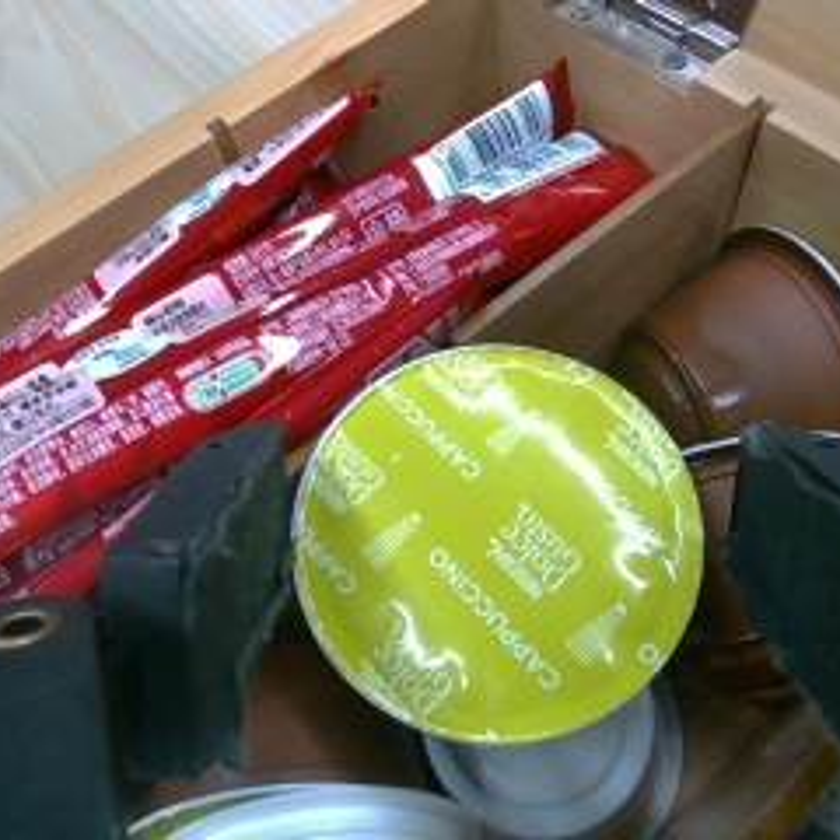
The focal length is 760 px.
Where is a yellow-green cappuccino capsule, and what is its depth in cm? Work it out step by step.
Location: (502, 533)
Endpoints: (295, 544), (701, 544)
Apparent size = 701 - 295 = 406 px
Real size ≈ 4.5 cm
Depth = focal length * real size / apparent size = 760 * 4.5 / 406 = 8.4 cm
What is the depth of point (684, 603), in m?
0.081
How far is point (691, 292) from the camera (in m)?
0.140
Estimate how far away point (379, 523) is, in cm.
8.6
